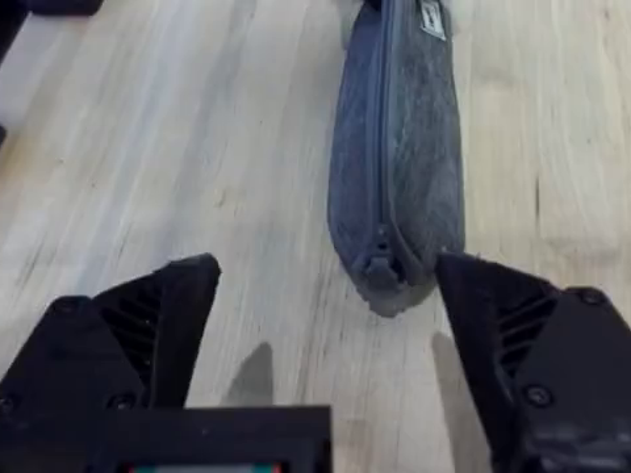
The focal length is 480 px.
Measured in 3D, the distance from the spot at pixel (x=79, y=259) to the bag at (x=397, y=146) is 23cm.
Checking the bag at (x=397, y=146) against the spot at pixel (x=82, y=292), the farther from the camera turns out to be the spot at pixel (x=82, y=292).
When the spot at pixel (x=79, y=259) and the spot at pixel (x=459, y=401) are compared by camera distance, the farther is the spot at pixel (x=79, y=259).
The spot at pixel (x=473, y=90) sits 35cm from the camera.
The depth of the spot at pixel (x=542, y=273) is 29cm.
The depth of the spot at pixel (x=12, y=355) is 31cm.
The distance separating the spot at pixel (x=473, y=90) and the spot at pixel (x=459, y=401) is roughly 22cm.
